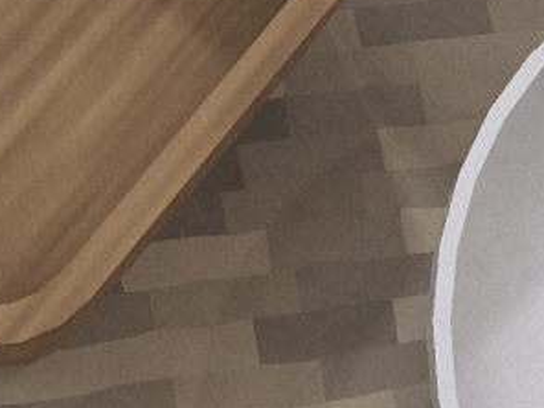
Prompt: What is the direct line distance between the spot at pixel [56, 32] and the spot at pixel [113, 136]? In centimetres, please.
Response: 2.5 centimetres

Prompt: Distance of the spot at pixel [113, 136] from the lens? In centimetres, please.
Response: 19.4 centimetres

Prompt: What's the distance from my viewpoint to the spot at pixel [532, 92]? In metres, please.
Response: 0.179 metres

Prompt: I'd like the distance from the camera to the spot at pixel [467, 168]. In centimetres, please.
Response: 16.2 centimetres

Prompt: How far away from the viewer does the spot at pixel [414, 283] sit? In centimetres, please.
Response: 20.6 centimetres

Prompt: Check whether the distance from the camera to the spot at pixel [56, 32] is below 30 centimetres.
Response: yes

